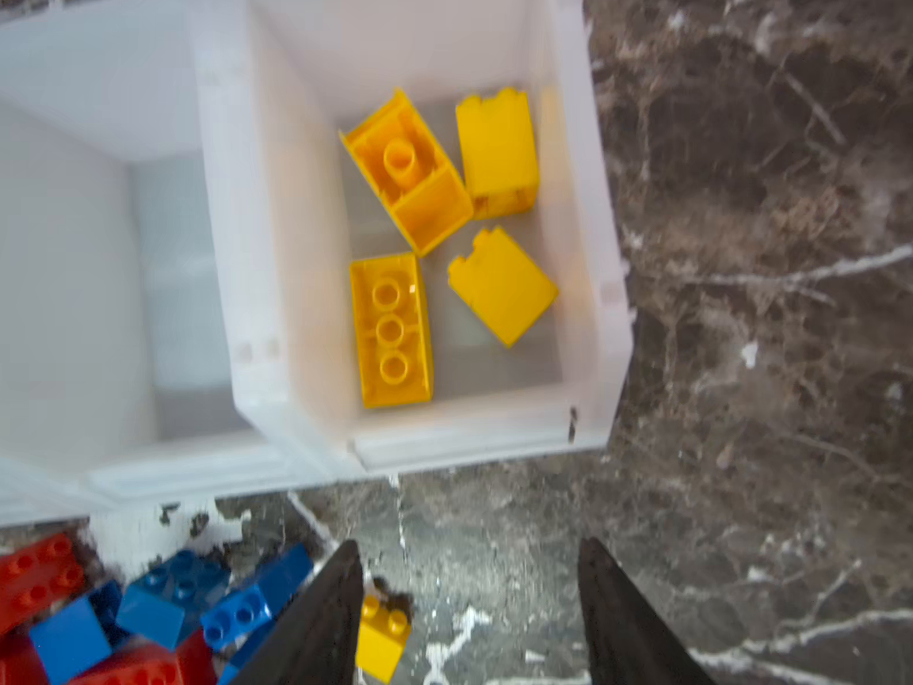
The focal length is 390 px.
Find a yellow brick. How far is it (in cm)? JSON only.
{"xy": [507, 290], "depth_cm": 16.6}
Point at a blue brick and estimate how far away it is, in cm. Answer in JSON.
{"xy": [165, 602], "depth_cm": 18.2}
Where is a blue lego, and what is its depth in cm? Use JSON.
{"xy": [253, 604], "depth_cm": 17.0}
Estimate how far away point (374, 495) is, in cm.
20.7
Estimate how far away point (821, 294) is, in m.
0.190
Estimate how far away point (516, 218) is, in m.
0.196
